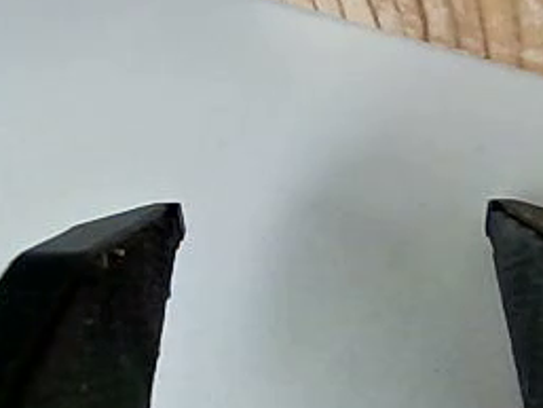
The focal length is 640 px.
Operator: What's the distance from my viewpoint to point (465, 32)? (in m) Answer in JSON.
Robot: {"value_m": 0.118}
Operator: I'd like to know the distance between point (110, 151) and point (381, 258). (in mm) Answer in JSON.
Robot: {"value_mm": 62}
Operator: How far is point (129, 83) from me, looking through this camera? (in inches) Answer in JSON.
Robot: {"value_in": 5.6}
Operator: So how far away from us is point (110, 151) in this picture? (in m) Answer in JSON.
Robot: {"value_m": 0.132}
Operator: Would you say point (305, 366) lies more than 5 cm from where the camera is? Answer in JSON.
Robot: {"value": true}
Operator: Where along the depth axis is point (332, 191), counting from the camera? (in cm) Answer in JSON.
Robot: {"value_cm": 11.1}
